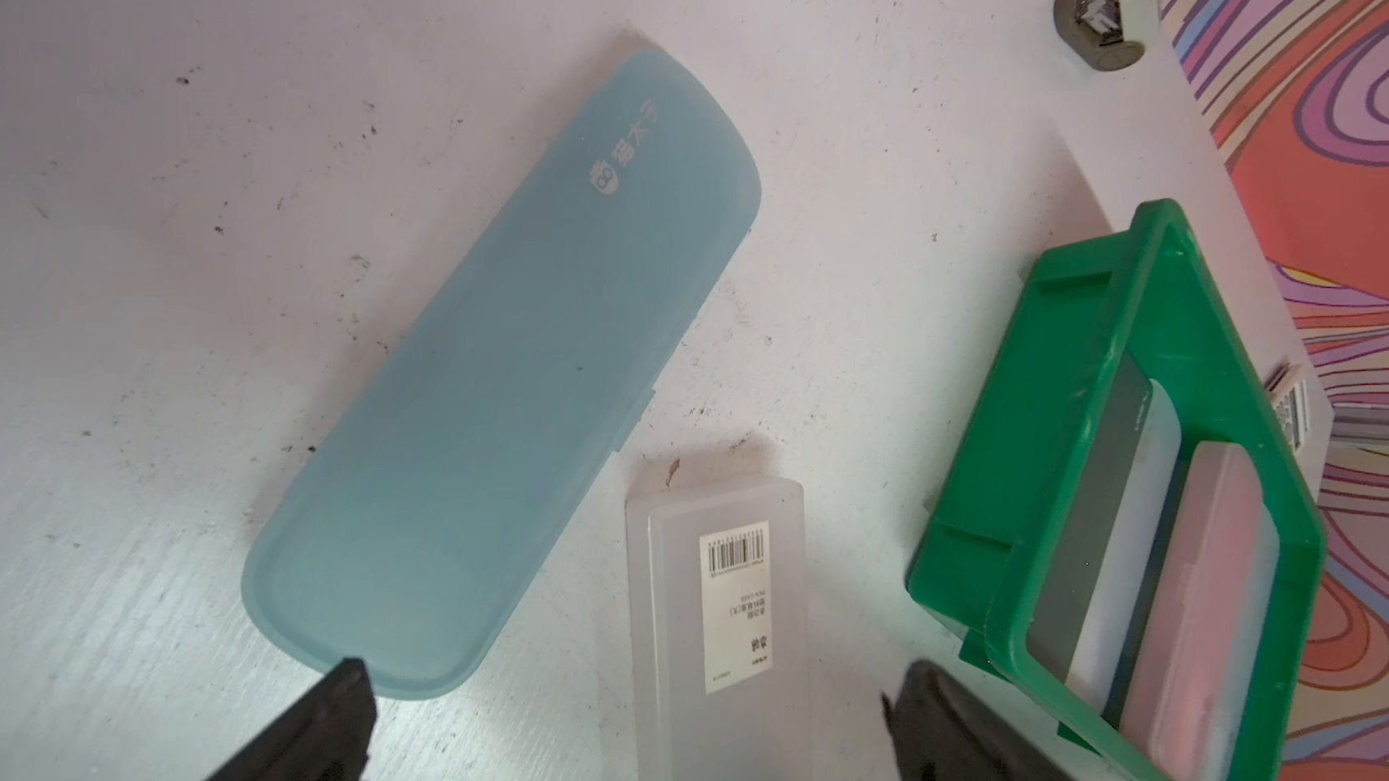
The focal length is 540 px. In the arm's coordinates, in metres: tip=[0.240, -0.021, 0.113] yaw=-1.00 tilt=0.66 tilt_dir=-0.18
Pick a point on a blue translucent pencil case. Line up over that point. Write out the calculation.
Blue translucent pencil case: at (498, 377)
Going straight down, the gripper lands at: (502, 553)
Error right in the picture ~ -0.002 m
Error up in the picture ~ 0.052 m
Picture right, in the arm's axes = (cos(yaw), sin(yaw)) = (cos(-1.00), sin(-1.00)) = (0.540, -0.841)
Picture up, in the arm's axes = (-sin(yaw), cos(yaw)) = (0.841, 0.540)
Move = error right * picture right + error up * picture up = -0.002 * (0.540, -0.841) + 0.052 * (0.841, 0.540) = (0.043, 0.030) m
New position = tip + move = (0.240, -0.021) + (0.043, 0.030) = (0.283, 0.009) m
Length of the move = sqrt(0.043**2 + 0.030**2) = 0.052 m
Lined up before moving (within 0.02 m)? 0.052 >= 0.02, so no
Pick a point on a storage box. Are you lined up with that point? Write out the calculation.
Storage box: at (1071, 260)
Going straight down, the gripper lands at: (502, 553)
Error right in the picture ~ 0.324 m
Error up in the picture ~ 0.115 m
Picture right, in the arm's axes = (cos(yaw), sin(yaw)) = (cos(-1.00), sin(-1.00)) = (0.540, -0.841)
Picture up, in the arm's axes = (-sin(yaw), cos(yaw)) = (0.841, 0.540)
Move = error right * picture right + error up * picture up = 0.324 * (0.540, -0.841) + 0.115 * (0.841, 0.540) = (0.272, -0.210) m
New position = tip + move = (0.240, -0.021) + (0.272, -0.210) = (0.512, -0.231) m
Length of the move = sqrt(0.272**2 + (-0.210)**2) = 0.344 m
Lined up (within 0.02 m)? 0.344 >= 0.02, so no
